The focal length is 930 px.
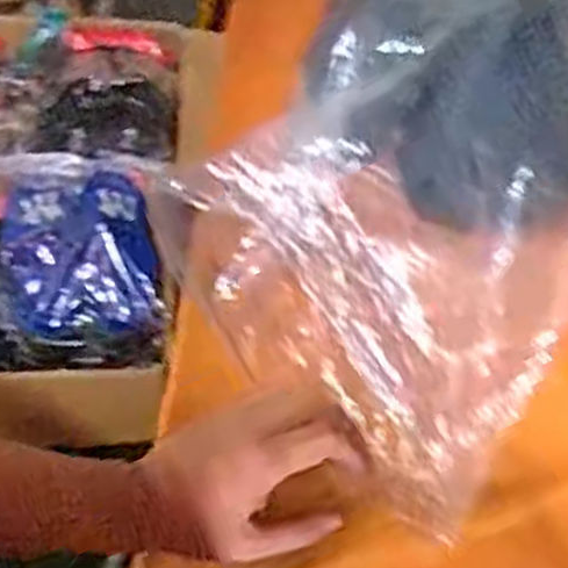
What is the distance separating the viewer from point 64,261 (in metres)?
1.13

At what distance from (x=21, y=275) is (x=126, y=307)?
0.13 meters

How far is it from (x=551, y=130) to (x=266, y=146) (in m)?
0.22

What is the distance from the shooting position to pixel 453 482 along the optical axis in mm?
774

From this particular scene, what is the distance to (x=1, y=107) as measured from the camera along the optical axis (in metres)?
1.30

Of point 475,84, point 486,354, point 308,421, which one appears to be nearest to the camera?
point 308,421

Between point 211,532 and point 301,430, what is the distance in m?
0.08

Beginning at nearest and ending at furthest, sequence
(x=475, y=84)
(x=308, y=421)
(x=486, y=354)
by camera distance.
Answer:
(x=308, y=421) < (x=475, y=84) < (x=486, y=354)

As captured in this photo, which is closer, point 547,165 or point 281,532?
point 281,532

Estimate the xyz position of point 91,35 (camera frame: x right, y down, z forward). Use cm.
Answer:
(-28.6, -36.9, 134.7)

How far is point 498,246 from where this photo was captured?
2.357ft

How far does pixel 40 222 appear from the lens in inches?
45.61

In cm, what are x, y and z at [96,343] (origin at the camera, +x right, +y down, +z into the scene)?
(-23.3, 7.4, 115.7)

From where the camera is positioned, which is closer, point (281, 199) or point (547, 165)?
point (281, 199)

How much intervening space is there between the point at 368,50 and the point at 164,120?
65.0 cm

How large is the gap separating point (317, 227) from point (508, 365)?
0.22 metres

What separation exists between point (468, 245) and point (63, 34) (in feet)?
2.79

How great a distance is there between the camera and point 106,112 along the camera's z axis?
1299mm

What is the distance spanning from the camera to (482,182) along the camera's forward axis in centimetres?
69.5

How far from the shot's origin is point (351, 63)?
2.358 feet

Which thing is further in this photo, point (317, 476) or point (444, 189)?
point (444, 189)

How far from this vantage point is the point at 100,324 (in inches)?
45.23

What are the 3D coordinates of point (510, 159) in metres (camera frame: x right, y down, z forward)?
(0.166, -0.092, 0.703)
